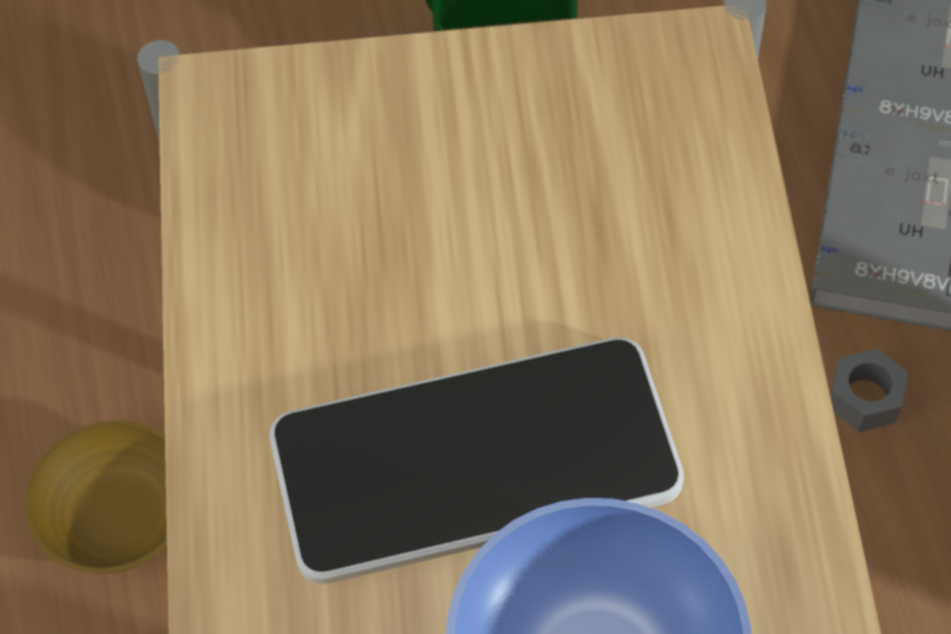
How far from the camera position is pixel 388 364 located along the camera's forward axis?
77.2cm

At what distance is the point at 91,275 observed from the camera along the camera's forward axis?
3.809 feet

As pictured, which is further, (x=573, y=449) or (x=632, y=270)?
(x=632, y=270)

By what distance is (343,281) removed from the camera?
0.791 meters

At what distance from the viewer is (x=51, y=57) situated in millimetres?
1245

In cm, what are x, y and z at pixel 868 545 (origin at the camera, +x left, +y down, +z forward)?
(-21.4, 12.4, 106.2)

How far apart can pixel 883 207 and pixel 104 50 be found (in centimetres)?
50.0

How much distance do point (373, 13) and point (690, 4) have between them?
8.05 inches

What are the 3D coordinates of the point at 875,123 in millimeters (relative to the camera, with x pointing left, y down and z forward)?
(-242, -117, 1181)

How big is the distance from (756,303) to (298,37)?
548 millimetres

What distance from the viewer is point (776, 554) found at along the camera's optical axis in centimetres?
72.7

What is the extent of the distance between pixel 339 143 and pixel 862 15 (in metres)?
0.511

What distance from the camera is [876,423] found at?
1.092m

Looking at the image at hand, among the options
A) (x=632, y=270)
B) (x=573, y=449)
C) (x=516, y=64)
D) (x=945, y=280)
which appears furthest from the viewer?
(x=945, y=280)

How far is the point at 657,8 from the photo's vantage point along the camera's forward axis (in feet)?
4.117

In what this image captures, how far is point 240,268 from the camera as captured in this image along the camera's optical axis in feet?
2.610

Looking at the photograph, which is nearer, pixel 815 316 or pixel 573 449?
pixel 573 449
